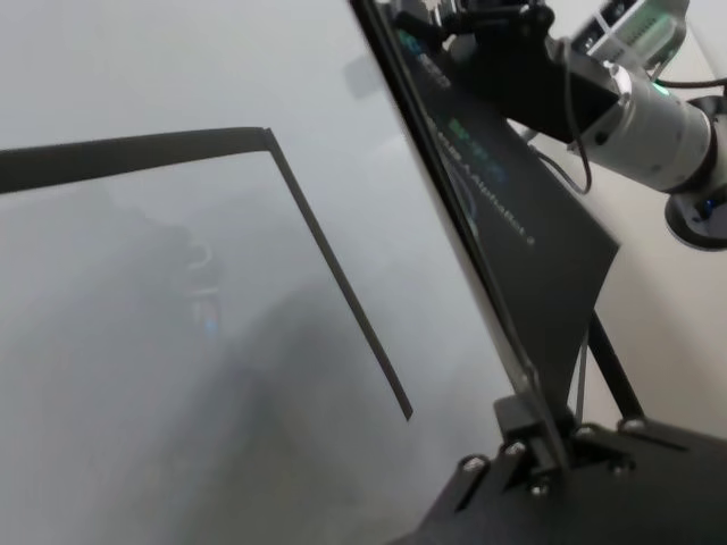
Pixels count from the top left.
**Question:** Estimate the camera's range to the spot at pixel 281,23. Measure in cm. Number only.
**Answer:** 48

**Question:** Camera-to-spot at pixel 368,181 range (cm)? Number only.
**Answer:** 53

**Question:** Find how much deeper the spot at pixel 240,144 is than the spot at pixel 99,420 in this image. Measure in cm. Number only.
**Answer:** 14

